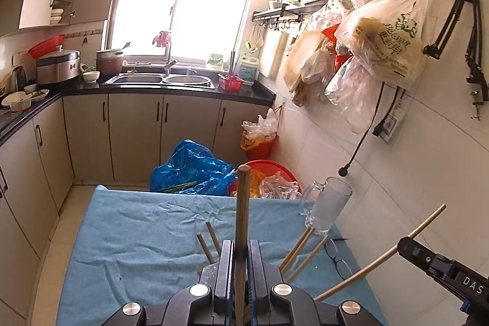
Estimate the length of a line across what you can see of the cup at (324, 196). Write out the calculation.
Physical size: about 16.0 cm
Opposite edges: (306, 226), (337, 177)
Size in pixels = sqrt((337 - 306)^2 + (226 - 177)^2) = 58 px
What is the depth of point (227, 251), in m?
0.111
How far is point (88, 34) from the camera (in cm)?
109.5
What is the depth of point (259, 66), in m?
1.538
